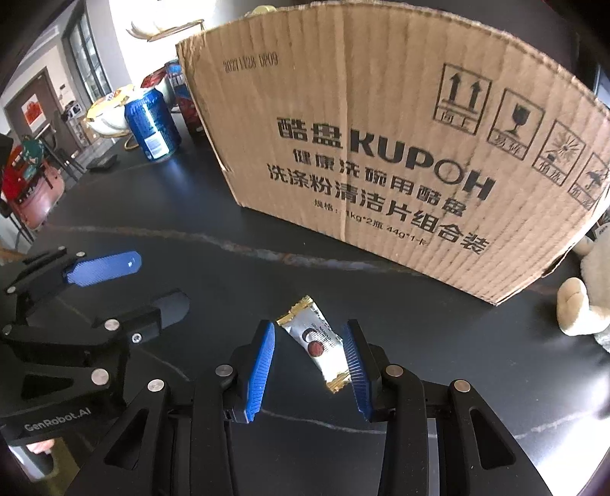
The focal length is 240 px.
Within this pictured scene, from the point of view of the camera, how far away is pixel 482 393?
0.337ft

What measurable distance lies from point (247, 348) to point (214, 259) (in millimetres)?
103

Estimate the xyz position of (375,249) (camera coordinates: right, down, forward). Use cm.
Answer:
(4.5, -0.9, 15.4)

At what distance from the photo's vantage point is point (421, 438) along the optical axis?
44 millimetres

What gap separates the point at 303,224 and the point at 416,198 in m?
0.093

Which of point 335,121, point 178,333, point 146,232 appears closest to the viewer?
point 335,121

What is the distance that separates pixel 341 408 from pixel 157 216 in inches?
9.62

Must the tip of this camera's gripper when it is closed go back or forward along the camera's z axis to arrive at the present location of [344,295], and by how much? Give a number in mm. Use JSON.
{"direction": "forward", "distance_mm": 21}

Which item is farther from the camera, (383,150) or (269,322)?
(269,322)

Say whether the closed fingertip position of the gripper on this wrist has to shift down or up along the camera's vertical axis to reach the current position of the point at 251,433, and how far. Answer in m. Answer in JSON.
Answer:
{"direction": "down", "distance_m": 0.064}

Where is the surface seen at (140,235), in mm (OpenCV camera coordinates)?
(-176, -28, 199)

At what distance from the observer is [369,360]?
3.26 inches

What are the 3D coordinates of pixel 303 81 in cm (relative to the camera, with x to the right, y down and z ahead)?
(-0.2, -7.4, 7.5)

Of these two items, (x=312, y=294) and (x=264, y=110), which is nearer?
(x=264, y=110)

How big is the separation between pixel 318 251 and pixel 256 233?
0.053 metres

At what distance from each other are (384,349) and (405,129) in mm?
117

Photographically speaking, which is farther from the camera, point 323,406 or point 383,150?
point 323,406

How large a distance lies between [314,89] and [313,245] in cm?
11.1

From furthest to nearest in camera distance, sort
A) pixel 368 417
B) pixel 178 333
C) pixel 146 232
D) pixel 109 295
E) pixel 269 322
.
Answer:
pixel 146 232, pixel 109 295, pixel 178 333, pixel 269 322, pixel 368 417

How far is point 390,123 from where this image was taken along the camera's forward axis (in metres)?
0.075

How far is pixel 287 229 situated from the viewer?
0.182m

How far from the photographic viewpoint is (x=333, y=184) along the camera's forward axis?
4.83 inches

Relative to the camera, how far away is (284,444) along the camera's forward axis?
10.5 centimetres

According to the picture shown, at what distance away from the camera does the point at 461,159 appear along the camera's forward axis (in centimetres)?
7.0

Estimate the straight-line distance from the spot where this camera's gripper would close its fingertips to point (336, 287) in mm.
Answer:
36

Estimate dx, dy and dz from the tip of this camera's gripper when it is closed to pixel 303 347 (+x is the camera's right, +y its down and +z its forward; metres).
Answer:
(-0.004, 0.012, 0.000)

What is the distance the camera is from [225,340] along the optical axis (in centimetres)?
14.0
